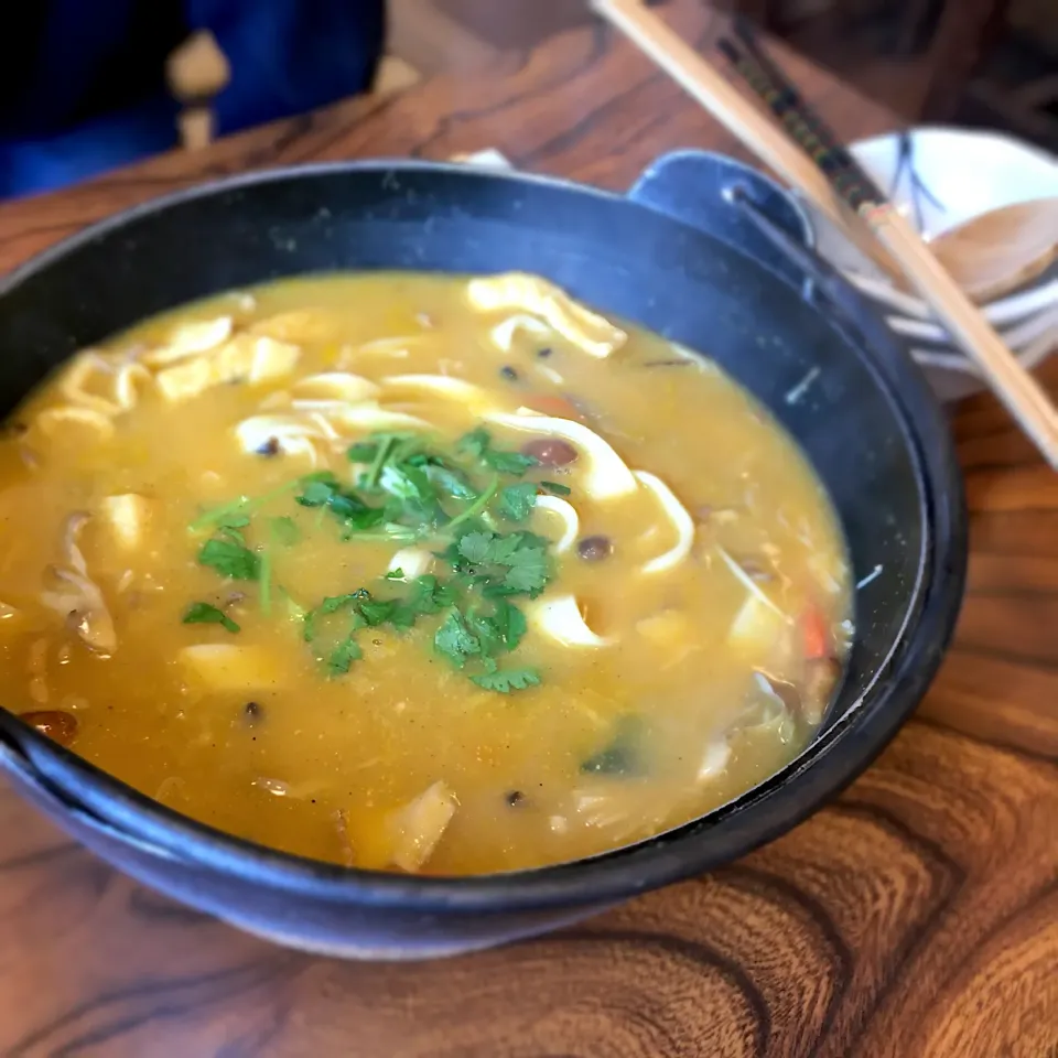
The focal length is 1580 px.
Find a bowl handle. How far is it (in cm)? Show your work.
Position in the image: (725, 204)
Edges: (646, 169), (813, 244)
Apparent span = √((813 − 646)² + (244 − 169)²) = 183 px
Real span ≈ 5.1 cm
Depth = focal length × real span / apparent span = 1580 × 5.1 / 183 = 44.0 cm
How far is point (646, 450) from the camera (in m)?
0.46
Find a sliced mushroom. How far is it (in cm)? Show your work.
Position in the image: (79, 594)
Edges: (66, 519), (97, 652)
Apparent span = √((97 − 66)² + (652 − 519)²) = 137 px
Real span ≈ 3.5 cm
Depth = focal length × real span / apparent span = 1580 × 3.5 / 137 = 40.4 cm
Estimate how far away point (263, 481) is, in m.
0.44
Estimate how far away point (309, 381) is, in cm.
46.8
